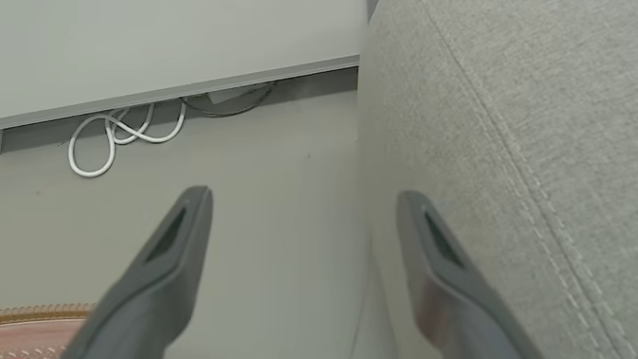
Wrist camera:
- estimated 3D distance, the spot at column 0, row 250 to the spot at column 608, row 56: 73 centimetres
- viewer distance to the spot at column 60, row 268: 60 centimetres
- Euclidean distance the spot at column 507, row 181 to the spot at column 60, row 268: 60 centimetres
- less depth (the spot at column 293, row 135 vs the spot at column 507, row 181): the spot at column 507, row 181
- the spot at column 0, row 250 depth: 63 centimetres
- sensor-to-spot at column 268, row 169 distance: 69 centimetres
